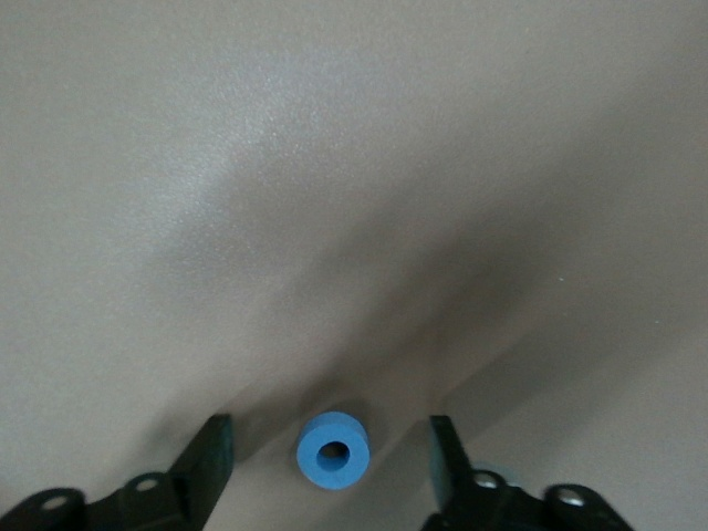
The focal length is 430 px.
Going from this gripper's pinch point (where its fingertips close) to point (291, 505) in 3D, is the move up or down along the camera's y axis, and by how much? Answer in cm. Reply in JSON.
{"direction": "down", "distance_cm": 2.2}

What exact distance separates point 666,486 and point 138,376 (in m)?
0.20

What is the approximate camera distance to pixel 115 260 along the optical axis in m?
0.14

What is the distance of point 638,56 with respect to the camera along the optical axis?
135 millimetres

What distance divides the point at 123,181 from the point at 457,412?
0.440ft

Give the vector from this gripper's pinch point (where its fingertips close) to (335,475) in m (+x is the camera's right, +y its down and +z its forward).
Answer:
(0.003, 0.008, -0.019)

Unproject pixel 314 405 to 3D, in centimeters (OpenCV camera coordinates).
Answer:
(-1.5, 4.7, 14.8)

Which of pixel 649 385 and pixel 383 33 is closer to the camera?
pixel 383 33

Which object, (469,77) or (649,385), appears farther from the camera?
(649,385)

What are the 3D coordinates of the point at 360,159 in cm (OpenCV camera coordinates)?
(0.1, -3.5, 13.5)

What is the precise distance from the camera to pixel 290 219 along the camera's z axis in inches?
5.39

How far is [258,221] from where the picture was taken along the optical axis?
13.7 centimetres

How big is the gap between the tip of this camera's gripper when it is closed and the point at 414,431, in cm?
3.4

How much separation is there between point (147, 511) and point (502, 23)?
16.5 cm

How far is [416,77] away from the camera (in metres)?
0.13

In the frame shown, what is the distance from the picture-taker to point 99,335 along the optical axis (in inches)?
5.49

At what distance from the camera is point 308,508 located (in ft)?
0.50

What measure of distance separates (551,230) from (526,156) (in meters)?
0.03

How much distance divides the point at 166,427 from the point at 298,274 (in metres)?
0.07

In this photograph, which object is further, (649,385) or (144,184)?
(649,385)

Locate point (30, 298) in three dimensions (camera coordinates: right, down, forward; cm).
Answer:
(-10.5, 0.9, 13.6)

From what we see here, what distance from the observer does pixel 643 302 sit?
0.15 metres

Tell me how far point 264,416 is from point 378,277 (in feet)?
0.20

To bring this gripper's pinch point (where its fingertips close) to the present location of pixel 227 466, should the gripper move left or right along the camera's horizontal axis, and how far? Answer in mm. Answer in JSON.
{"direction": "left", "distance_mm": 35}

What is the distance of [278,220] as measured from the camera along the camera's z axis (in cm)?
13.7
